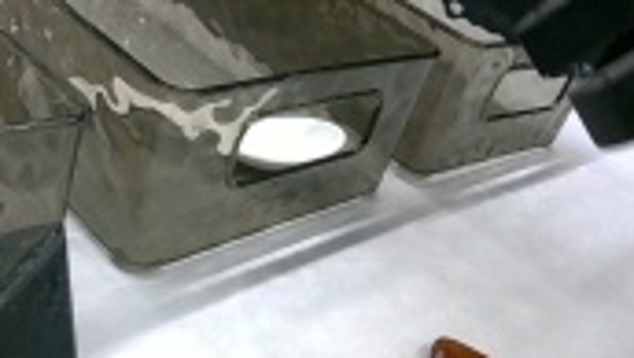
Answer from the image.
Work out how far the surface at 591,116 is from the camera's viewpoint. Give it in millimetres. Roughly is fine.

236 millimetres.

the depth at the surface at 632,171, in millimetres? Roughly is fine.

518 millimetres.

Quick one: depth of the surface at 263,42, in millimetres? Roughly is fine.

439 millimetres.

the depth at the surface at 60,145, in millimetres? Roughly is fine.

217 millimetres.

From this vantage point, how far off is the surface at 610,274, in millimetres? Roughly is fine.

395 millimetres.

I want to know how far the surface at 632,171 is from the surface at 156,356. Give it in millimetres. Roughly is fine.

370 millimetres.

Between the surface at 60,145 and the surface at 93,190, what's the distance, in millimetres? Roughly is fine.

74 millimetres.

